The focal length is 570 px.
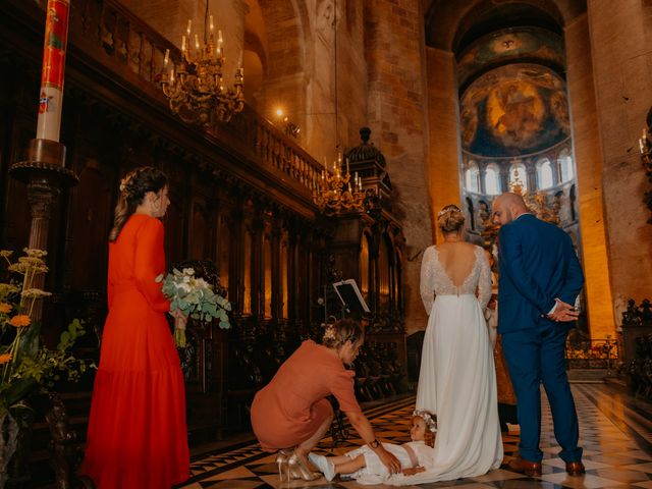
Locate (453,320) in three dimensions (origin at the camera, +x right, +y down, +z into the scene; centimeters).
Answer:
(83, 49, 369)

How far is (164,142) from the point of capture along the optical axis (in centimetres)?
675

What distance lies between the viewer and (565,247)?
3.75 metres

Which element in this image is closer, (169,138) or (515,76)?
(169,138)

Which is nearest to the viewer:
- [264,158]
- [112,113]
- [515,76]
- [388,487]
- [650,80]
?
[388,487]

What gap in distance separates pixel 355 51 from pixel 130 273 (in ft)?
50.4

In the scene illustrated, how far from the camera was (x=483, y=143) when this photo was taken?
3691 cm

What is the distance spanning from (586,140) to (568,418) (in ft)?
68.1

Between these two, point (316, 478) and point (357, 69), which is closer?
point (316, 478)

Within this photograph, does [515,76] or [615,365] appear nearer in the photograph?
[615,365]

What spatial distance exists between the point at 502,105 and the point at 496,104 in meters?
0.37

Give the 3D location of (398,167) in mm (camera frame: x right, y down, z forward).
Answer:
(2245, -2371, 17469)

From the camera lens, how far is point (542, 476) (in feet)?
10.9

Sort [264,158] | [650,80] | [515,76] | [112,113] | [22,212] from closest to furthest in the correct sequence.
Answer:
1. [22,212]
2. [112,113]
3. [264,158]
4. [650,80]
5. [515,76]

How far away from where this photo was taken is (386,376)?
10336 millimetres

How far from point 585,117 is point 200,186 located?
1888 centimetres

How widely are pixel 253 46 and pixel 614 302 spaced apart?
12957mm

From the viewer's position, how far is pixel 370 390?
9703mm

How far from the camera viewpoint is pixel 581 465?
3391 millimetres

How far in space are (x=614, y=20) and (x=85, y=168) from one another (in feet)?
54.4

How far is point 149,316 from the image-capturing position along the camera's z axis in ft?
8.13

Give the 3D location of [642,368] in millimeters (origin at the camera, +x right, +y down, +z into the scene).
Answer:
(5050, 1976, 9047)

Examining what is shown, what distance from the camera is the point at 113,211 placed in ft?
19.6
